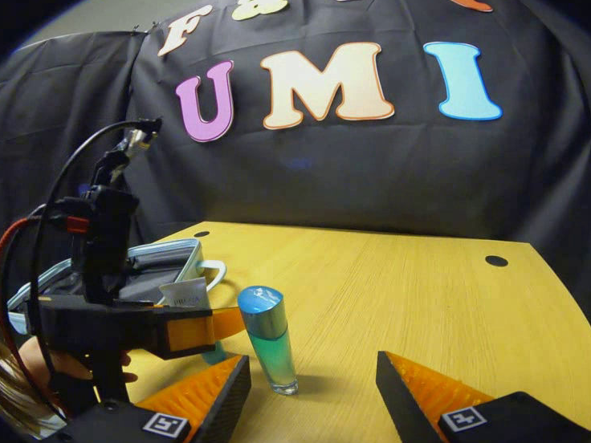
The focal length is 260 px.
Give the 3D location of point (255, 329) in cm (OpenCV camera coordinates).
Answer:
(-3.4, 9.9, 18.9)

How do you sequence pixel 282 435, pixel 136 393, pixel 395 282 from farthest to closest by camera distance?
1. pixel 395 282
2. pixel 136 393
3. pixel 282 435

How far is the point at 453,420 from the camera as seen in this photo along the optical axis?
4.9 centimetres

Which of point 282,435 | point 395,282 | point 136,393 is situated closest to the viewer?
point 282,435

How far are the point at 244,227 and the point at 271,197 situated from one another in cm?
16.6

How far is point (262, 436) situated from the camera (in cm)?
16.7

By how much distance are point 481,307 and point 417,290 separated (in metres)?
0.125

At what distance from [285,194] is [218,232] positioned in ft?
0.929

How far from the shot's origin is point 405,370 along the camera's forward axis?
10.5 cm

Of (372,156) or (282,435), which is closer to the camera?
(282,435)

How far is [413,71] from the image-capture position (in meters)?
0.526

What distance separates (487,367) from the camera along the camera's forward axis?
0.645 ft

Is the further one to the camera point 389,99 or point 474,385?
point 389,99

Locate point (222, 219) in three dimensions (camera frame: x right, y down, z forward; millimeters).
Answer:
(-271, -13, 925)

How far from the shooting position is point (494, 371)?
187 mm

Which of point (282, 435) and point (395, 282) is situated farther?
point (395, 282)

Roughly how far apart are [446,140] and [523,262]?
0.393 meters

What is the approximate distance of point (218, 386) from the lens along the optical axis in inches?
3.84

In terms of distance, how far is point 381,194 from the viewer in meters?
0.666

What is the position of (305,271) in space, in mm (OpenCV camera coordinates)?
(21, 120, 528)

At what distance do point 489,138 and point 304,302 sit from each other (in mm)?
639

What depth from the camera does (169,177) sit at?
3.168 feet

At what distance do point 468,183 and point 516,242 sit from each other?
9.77 inches
